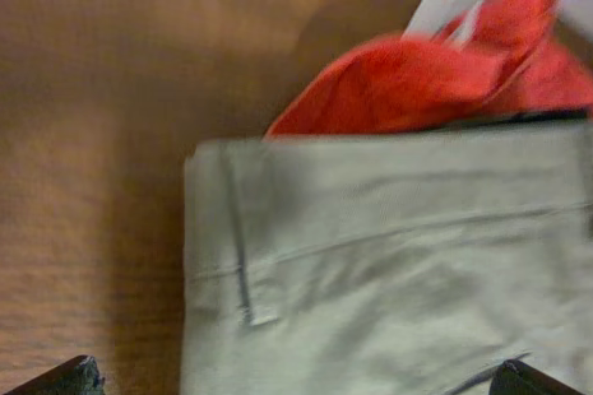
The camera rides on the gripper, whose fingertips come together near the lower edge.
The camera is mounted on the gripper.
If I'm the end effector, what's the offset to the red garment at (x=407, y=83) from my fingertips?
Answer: 58 millimeters right, 50 millimeters up, 157 millimeters forward.
